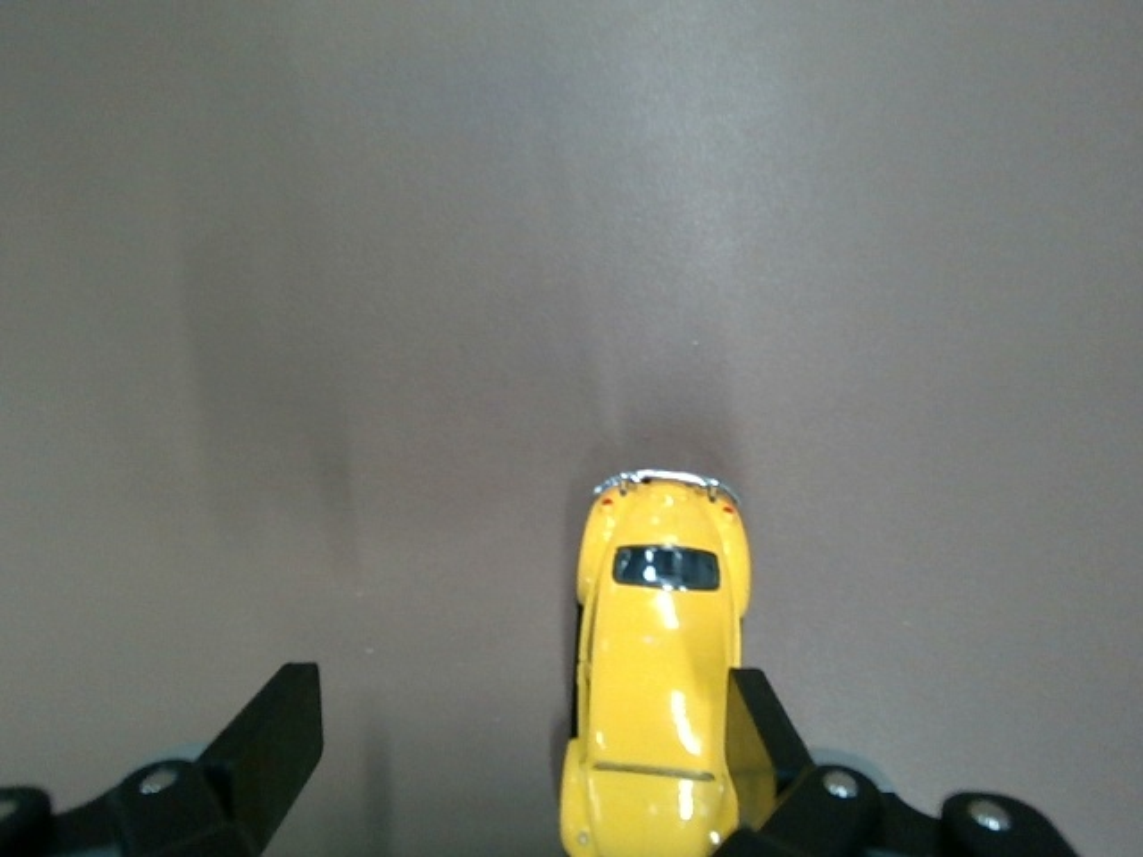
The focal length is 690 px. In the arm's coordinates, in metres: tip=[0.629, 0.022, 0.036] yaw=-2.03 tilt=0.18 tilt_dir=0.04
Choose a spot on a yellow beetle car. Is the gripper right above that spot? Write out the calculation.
Yellow beetle car: at (665, 554)
Where the gripper would land: (550, 638)
Error right in the picture ≈ 0.033 m
Error up in the picture ≈ 0.028 m
Picture right, in the arm's axes = (cos(yaw), sin(yaw)) = (cos(-2.03), sin(-2.03)) = (-0.443, -0.896)
Picture up, in the arm's axes = (-sin(yaw), cos(yaw)) = (0.896, -0.443)
Move = error right × picture right + error up × picture up = 0.033 × (-0.443, -0.896) + 0.028 × (0.896, -0.443) = (0.010, -0.042) m
Target = tip + move = (0.629, 0.022) + (0.010, -0.042) = (0.639, -0.020) m
Distance to move = √(0.010² + (-0.042)²) = 0.043 m
Lined up (within 0.02 m)? 0.043 ≥ 0.02, so no
